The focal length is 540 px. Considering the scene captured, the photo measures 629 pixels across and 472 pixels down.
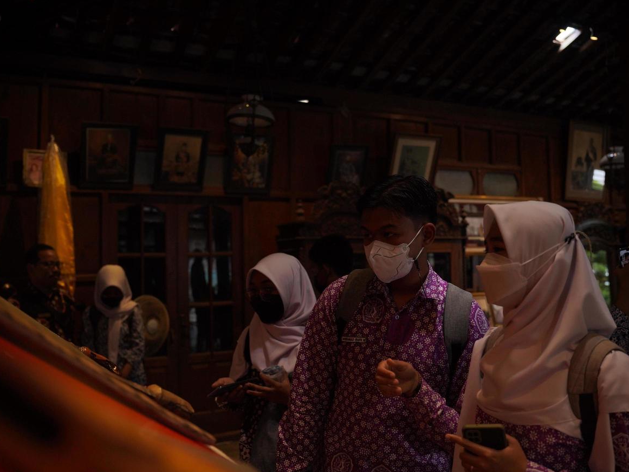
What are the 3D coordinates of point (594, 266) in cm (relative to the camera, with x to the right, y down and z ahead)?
(431, 47, 811)

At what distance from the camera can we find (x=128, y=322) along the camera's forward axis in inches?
200

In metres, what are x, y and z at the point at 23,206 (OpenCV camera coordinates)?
(-3.22, -0.32, 6.02)

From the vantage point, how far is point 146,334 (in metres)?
6.17

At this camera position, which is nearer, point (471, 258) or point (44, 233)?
point (44, 233)

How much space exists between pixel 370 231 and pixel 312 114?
5.78m

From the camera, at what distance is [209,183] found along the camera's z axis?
700cm

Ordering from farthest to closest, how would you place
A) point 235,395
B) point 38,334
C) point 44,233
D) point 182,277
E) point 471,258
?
point 471,258 → point 182,277 → point 44,233 → point 235,395 → point 38,334

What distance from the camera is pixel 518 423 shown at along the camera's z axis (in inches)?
53.9

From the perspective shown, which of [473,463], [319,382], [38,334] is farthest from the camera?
[319,382]

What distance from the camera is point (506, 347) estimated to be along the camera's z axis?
1470mm

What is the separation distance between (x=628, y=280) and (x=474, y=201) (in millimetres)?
6045

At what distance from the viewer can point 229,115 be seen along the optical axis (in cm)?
576

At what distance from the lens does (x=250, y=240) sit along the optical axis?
23.3 feet

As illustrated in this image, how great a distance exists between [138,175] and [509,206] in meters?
5.80

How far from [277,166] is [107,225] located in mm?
2310

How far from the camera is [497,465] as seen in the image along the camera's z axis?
1212 millimetres

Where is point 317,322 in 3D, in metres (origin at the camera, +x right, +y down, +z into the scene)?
(0.01, 0.32, 2.01)

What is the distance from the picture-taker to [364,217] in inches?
80.6

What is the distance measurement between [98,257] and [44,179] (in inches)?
43.6

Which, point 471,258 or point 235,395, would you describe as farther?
point 471,258

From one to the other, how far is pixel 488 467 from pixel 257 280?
1.84 metres

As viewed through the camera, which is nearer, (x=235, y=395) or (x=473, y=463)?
(x=473, y=463)
